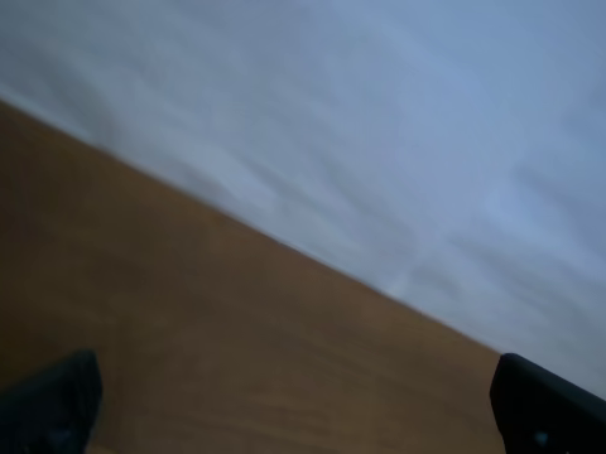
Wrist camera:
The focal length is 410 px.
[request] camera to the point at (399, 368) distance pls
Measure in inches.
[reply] 24.7
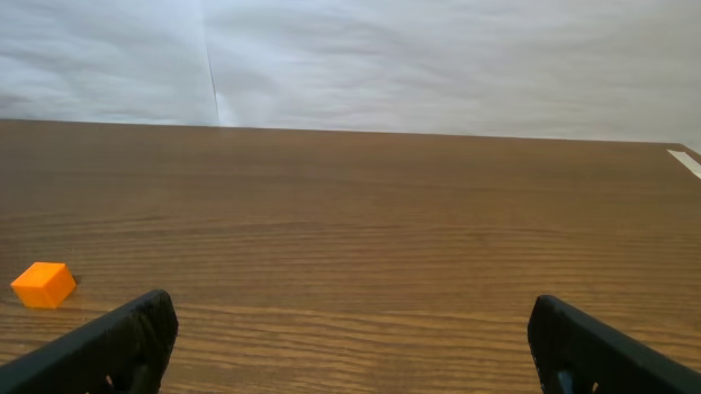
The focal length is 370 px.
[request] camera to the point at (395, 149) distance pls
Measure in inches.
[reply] 22.8
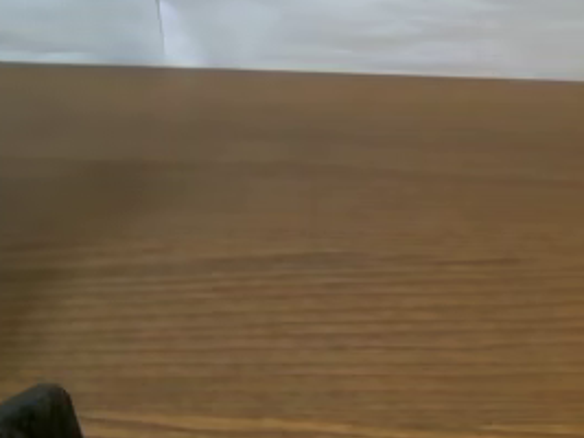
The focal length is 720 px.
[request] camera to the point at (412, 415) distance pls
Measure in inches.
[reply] 12.2
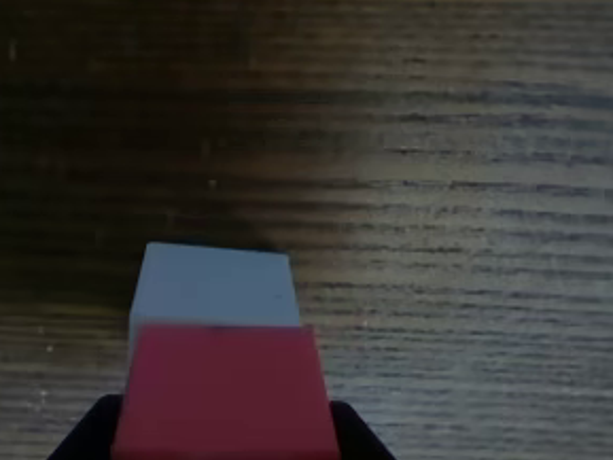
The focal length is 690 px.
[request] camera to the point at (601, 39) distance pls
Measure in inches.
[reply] 4.7
